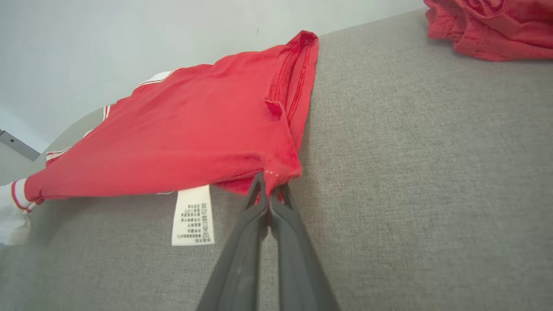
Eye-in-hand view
does the surface at x=460, y=74 sit further than 83 millimetres away from the lens
Return a boolean.
true

For this image, determine the depth of the surface at x=94, y=30.
Depth: 538 millimetres.

how far away is the surface at x=468, y=216 from the surface at x=460, y=74
Looks like 136 millimetres.

Does the surface at x=503, y=108 or the surface at x=468, y=216 sit farther from the camera?
The surface at x=503, y=108 is further away.

I want to know how far the surface at x=370, y=180 is from the camera.
150 millimetres or so.

Can you see whether the surface at x=355, y=119 or the surface at x=124, y=139 is farther from the camera?
The surface at x=124, y=139, I'd say.

